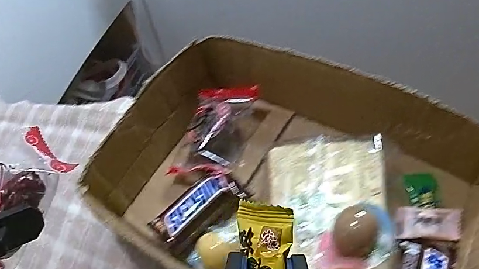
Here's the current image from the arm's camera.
In image coordinates, must the brown egg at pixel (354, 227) move up or down to reach the cardboard box at pixel (309, 97)? -> up
The brown egg is fixed. To meet it, should the cardboard box at pixel (309, 97) go farther from the camera or closer to the camera? Reply with one of those two words. -> closer
The gripper's maximum opening is 60 mm. Is the brown egg narrow enough to go between the fingers? (Y/N) -> Y
Say right or left: which way should the brown egg move to be centred horizontally in this photo? -> left
